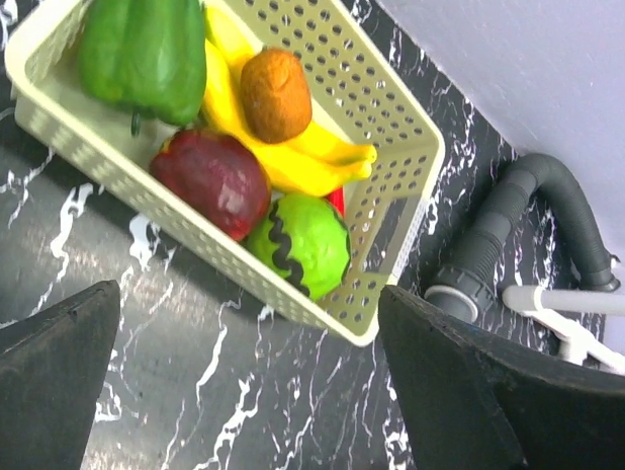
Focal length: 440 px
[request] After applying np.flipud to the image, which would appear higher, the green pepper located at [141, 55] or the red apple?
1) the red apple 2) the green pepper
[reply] 1
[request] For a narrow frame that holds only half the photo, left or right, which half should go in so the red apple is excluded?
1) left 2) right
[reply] 2
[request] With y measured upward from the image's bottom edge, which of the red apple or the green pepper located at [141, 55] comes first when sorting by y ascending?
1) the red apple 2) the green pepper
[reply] 1
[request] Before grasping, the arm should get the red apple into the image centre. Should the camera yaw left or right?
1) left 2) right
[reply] 1
